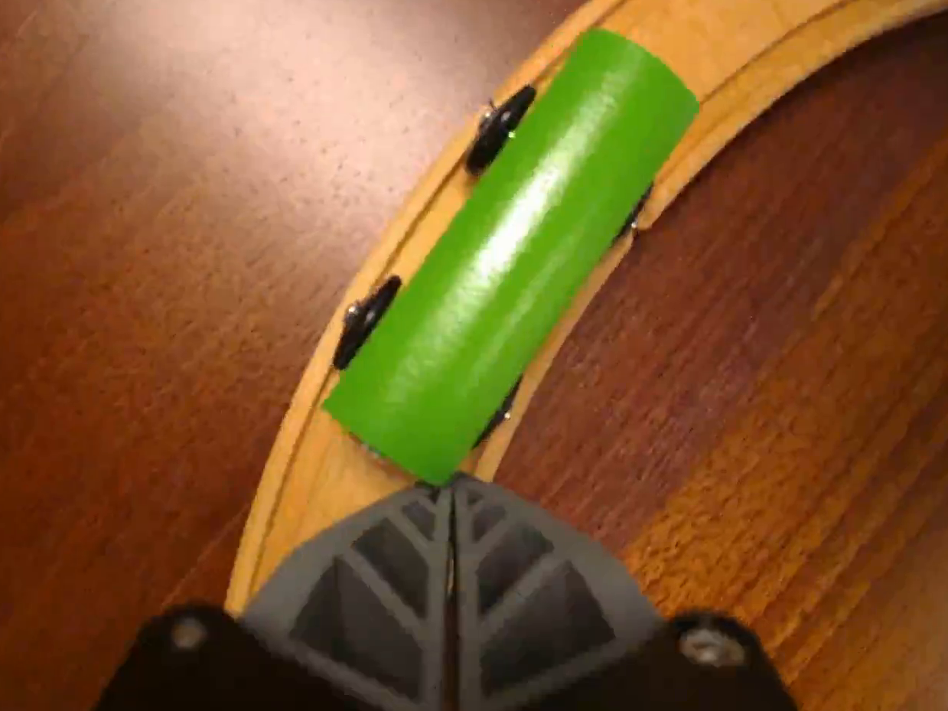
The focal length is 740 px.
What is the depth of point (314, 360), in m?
0.140
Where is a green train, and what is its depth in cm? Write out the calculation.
Location: (430, 356)
Endpoints: (371, 448), (635, 43)
Apparent size = sqrt((635 - 371)^2 + (448 - 43)^2) = 483 px
Actual size: about 7.7 cm
Distance = focal length * actual size / apparent size = 740 * 7.7 / 483 = 11.8 cm
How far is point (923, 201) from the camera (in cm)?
16.3
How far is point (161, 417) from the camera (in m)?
0.145
